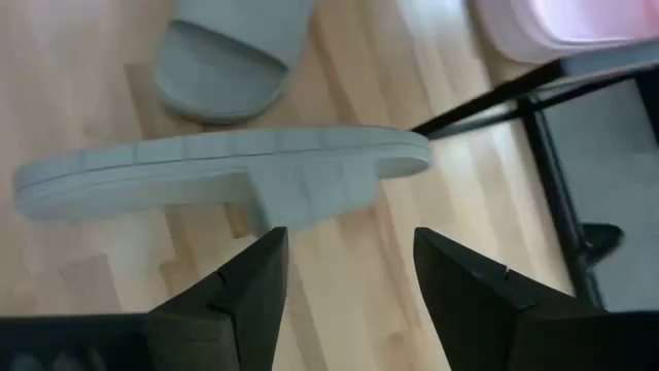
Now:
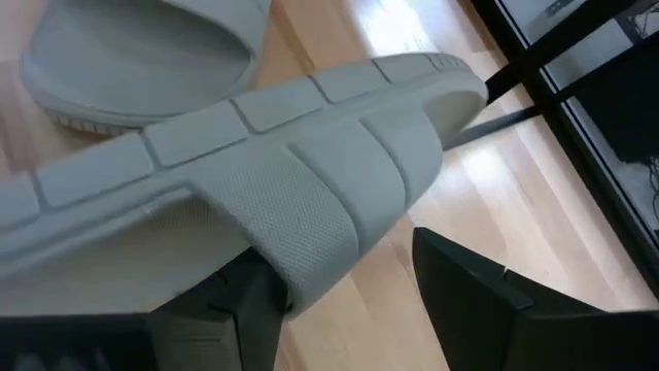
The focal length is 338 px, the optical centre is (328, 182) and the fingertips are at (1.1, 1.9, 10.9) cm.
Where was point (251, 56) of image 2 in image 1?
[287, 71]
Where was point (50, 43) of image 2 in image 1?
[167, 59]
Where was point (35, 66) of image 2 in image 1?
[160, 76]
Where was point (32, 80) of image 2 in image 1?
[158, 84]
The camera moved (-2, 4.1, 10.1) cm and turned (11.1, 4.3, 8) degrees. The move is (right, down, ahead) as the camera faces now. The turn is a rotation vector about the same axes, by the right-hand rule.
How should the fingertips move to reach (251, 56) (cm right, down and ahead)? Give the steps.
Same point in image 1: (287, 71)
Lens distortion: small
With the camera's turn undone = (287, 71) rotated by (-11.1, -4.3, -8) degrees = (253, 147)
Parallax in y = 147 − 56 = 91 px
Pixels from centre = 147 − 182 = -35 px
Depth = (focal length × move down − pixels from centre × move ahead) ÷ parallax = (338 × 4.1 − (-35) × 10.1) ÷ 91 = (1385.8 − (-353.5)) ÷ 91 = 1739.3 ÷ 91 = 19.1 cm
Right of the camera = (x − centre x) × depth ÷ focal length = (251 − 328) × 19.1 ÷ 338 = -4.4 cm
Down from the camera = (y − centre y) × depth ÷ focal length = (56 − 182) × 19.1 ÷ 338 = -7.1 cm
Offset = (right, down, depth) − fingertips = (-4.4, -7.1, 19.1) − (1.1, 1.9, 10.9) = (-5.5, -9.0, 8.2) cm
If I closed now, would that point be between the fingertips? no
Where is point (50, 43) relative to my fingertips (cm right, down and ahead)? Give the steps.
Same point in image 1: (167, 59)
Lens distortion: small
With the camera's turn undone = (167, 59) rotated by (-11.1, -4.3, -8) degrees = (131, 150)
Parallax in y = 150 − 43 = 107 px
Pixels from centre = 150 − 182 = -32 px
Depth = (focal length × move down − pixels from centre × move ahead) ÷ parallax = (338 × 4.1 − (-32) × 10.1) ÷ 107 = (1385.8 − (-323.2)) ÷ 107 = 1709 ÷ 107 = 16.0 cm
Right of the camera ≈ -13.3 cm
Down from the camera ≈ -6.7 cm
Offset = (right, down, depth) − fingertips = (-13.3, -6.7, 16.0) − (1.1, 1.9, 10.9) = (-14.4, -8.6, 5.1) cm
If I closed now, would that point be between the fingertips? no
